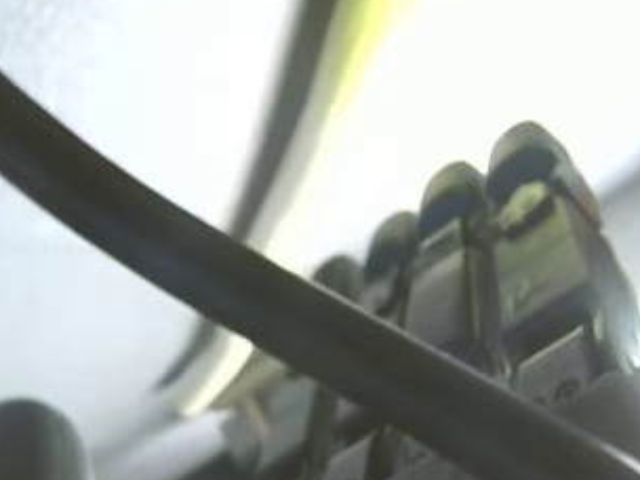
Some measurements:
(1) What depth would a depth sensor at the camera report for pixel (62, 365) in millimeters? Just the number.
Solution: 330
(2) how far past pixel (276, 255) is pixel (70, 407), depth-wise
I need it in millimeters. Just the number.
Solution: 100
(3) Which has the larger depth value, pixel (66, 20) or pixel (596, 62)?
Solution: pixel (596, 62)
